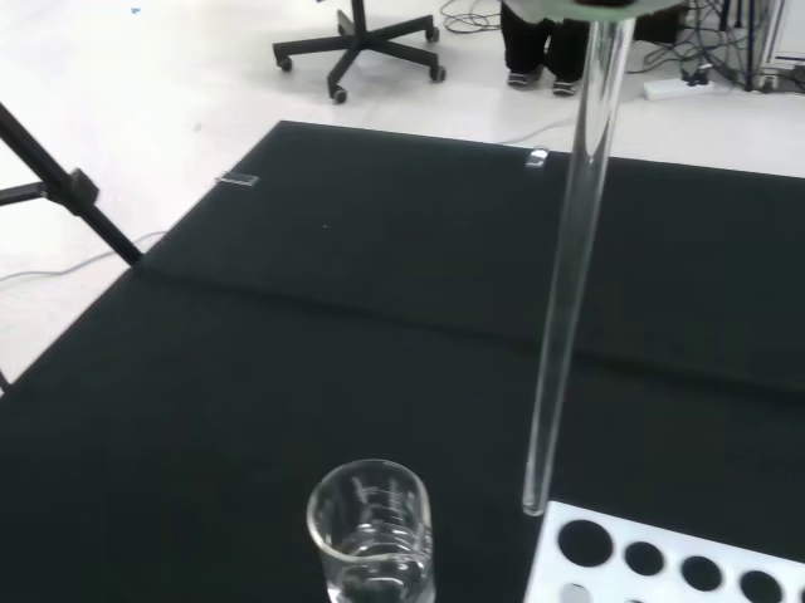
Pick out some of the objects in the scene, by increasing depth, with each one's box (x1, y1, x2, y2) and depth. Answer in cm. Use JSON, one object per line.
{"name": "clear glass beaker", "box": [307, 460, 435, 603], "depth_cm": 47.7}
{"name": "black tripod", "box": [0, 103, 142, 265], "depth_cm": 74.9}
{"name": "white power strip", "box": [643, 79, 716, 100], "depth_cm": 267.7}
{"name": "black office chair", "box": [273, 0, 447, 104], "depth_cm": 287.1}

